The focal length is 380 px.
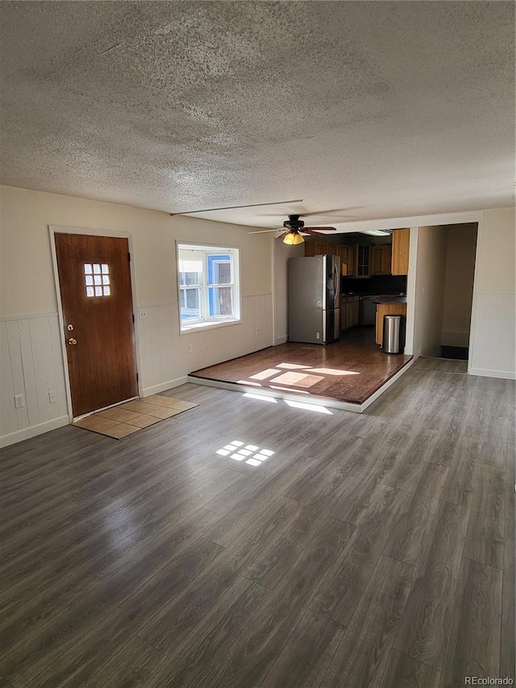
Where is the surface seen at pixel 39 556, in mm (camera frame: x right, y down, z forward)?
(-1303, 1271, 2258)

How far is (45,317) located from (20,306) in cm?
27

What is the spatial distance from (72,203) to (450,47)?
3845mm

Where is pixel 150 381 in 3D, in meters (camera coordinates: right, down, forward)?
(-1.49, 0.53, 5.24)

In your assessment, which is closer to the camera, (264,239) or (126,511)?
(126,511)

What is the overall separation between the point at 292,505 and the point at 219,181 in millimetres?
2833

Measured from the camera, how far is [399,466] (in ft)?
10.5

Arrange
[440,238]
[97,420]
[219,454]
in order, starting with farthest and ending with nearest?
[440,238], [97,420], [219,454]

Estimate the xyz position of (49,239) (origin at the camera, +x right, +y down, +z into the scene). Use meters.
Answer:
(-2.17, -1.08, 3.93)

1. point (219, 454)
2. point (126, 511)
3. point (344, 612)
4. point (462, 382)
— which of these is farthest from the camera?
point (462, 382)

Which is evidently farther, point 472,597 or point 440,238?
point 440,238

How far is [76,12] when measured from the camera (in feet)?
4.03

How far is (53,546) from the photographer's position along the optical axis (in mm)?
2344

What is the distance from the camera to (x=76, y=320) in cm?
429

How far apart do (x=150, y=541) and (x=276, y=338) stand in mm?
5978

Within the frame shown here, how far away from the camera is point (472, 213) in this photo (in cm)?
567

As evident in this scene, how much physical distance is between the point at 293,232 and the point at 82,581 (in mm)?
4738

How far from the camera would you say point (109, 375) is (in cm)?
471

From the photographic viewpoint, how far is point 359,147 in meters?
2.62

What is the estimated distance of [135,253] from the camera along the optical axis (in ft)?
16.0

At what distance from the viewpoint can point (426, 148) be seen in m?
2.65

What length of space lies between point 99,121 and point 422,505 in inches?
125
